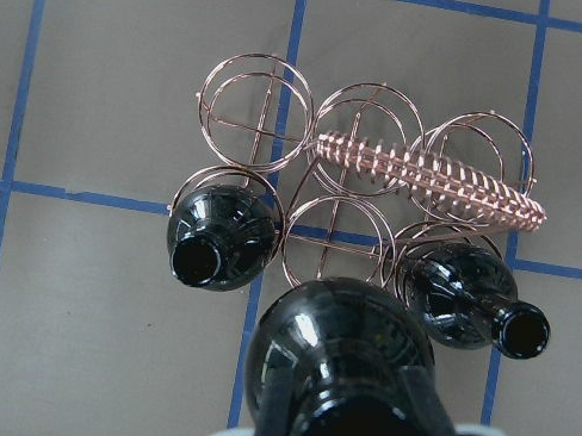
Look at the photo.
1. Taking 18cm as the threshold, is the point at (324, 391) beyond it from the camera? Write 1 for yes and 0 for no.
0
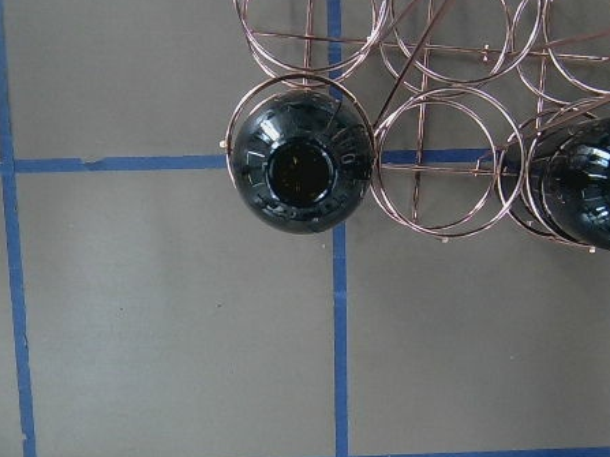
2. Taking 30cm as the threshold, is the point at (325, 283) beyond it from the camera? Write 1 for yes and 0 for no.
1
